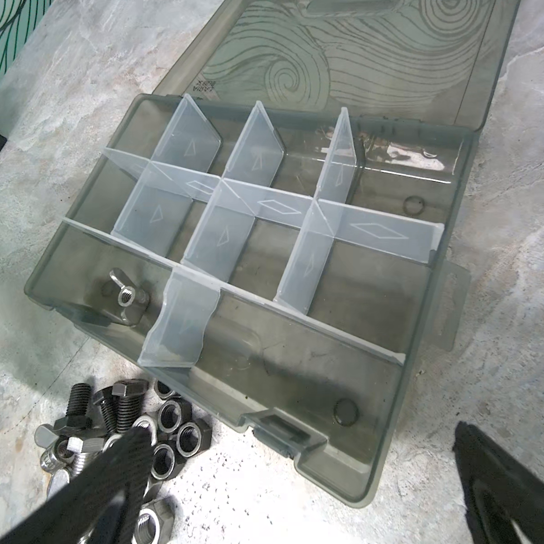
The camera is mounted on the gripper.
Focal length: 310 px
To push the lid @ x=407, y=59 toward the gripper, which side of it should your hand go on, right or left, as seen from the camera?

right

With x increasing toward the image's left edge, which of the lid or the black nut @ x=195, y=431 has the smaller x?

the lid

